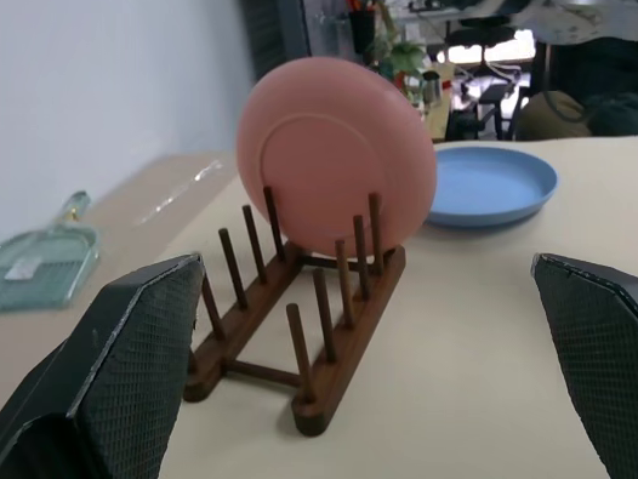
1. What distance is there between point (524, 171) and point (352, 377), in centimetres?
38.0 cm.
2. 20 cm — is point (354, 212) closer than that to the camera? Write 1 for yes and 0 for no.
0
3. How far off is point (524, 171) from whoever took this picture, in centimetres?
58.5 cm.
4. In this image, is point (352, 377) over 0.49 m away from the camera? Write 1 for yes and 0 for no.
0
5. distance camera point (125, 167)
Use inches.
30.4 in.
